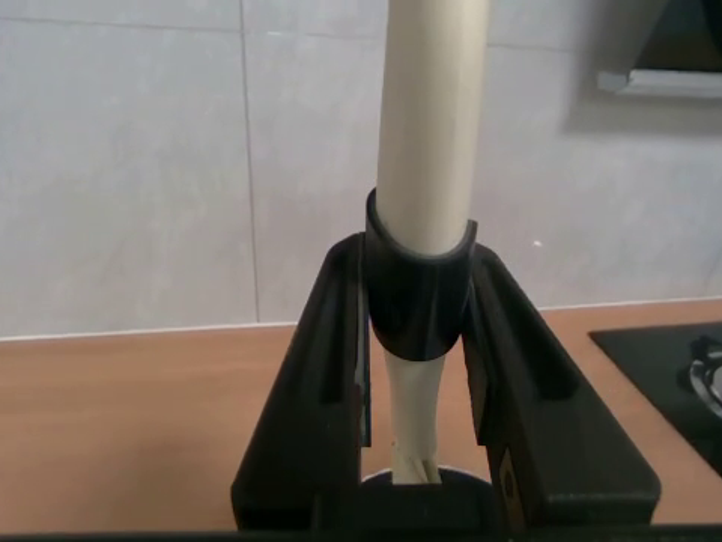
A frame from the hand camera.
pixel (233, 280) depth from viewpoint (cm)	72.3
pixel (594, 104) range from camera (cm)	69.1
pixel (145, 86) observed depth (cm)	57.3
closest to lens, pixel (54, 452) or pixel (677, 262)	pixel (54, 452)
